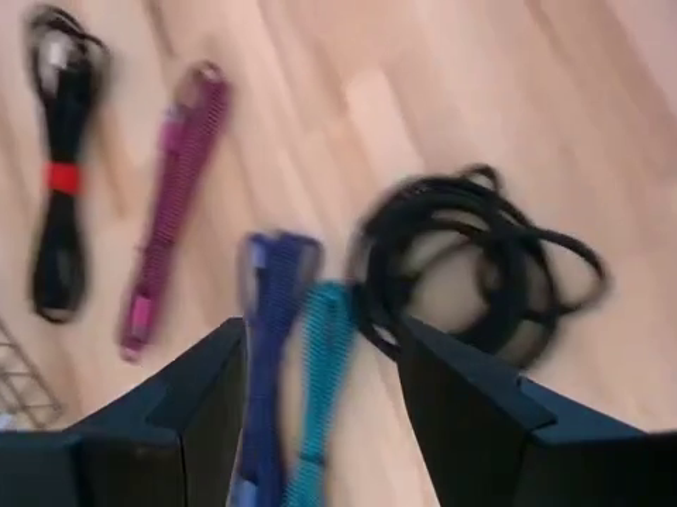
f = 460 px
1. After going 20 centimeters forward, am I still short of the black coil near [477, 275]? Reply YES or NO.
NO
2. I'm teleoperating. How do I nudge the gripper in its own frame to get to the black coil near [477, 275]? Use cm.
right by 7.7 centimeters; down by 2.4 centimeters; forward by 9.6 centimeters
